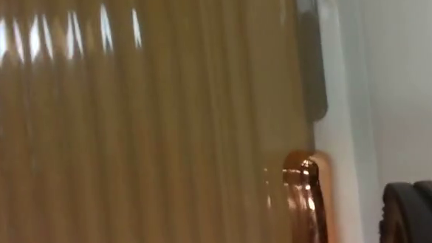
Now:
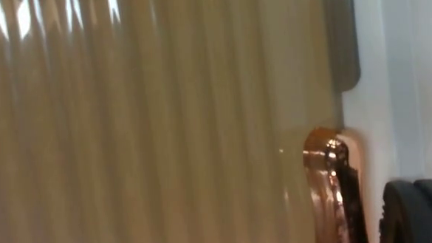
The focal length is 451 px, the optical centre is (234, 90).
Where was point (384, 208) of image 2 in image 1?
on the gripper
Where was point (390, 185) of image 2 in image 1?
on the gripper
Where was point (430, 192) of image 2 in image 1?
on the gripper
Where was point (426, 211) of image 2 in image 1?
on the gripper
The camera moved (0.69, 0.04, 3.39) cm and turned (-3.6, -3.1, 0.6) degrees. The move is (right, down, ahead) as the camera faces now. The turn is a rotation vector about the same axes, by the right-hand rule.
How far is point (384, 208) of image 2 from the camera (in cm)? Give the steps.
Same point in image 1: it moves with the camera, so can't triangulate
Estimated depth ~ 11.8 cm
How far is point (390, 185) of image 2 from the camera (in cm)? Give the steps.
Same point in image 1: it moves with the camera, so can't triangulate
Estimated depth ~ 11.6 cm
